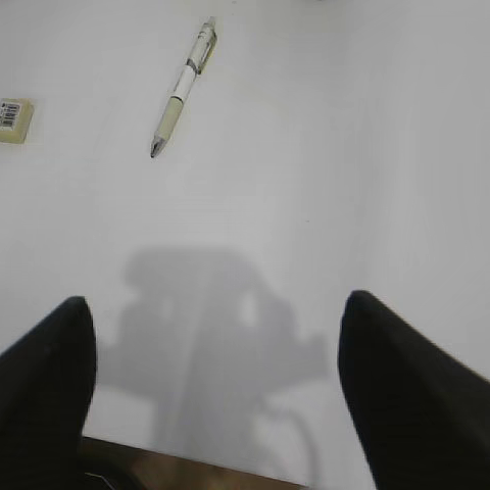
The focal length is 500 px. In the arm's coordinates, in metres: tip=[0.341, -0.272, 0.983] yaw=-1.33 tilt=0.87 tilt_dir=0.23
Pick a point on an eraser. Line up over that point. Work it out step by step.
Eraser: pixel (12, 119)
Going straight down, the gripper lands at: (213, 412)
Error right in the image ≈ -0.144 m
Error up in the image ≈ 0.201 m
Image right, in the arm's axes = (cos(yaw), sin(yaw)) = (cos(-1.33), sin(-1.33)) = (0.238, -0.971)
Image up, in the arm's axes = (-sin(yaw), cos(yaw)) = (0.971, 0.238)
Move = error right × image right + error up × image up = -0.144 × (0.238, -0.971) + 0.201 × (0.971, 0.238) = (0.161, 0.188) m
Target = tip + move = (0.341, -0.272) + (0.161, 0.188) = (0.502, -0.084) m
Distance to move = √(0.161² + 0.188²) = 0.248 m
Already lined up (within 0.02 m)? 0.248 ≥ 0.02, so no
